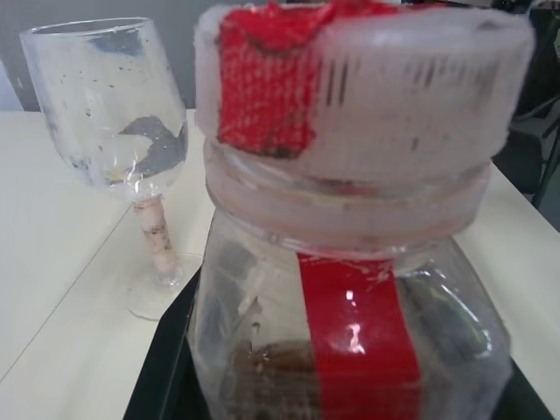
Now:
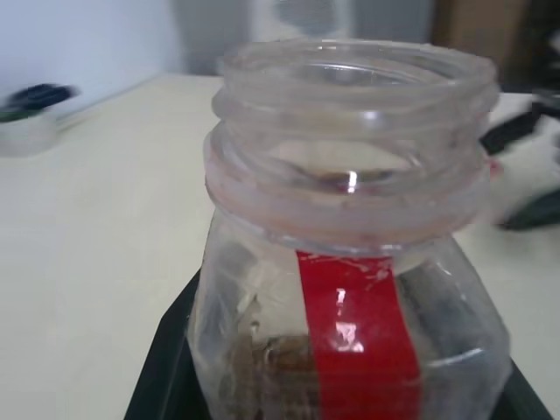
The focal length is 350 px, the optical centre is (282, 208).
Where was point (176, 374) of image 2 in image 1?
on the gripper
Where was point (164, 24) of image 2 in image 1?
out of view
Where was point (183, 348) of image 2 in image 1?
on the gripper
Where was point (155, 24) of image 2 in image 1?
out of view
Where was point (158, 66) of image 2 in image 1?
out of view
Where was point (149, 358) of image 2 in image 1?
on the gripper
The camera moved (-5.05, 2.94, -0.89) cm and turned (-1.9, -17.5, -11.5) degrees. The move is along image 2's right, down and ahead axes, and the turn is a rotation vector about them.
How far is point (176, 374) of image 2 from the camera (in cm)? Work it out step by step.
Same point in image 1: it moves with the camera, so can't triangulate
Depth by eye ≈ 6.2 cm
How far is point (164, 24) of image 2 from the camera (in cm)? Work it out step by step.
Same point in image 1: out of view, so can't triangulate
Depth by eye ≈ 84.2 cm
